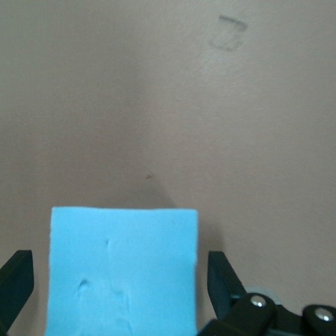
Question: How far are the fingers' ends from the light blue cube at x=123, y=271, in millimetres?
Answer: approximately 31 millimetres

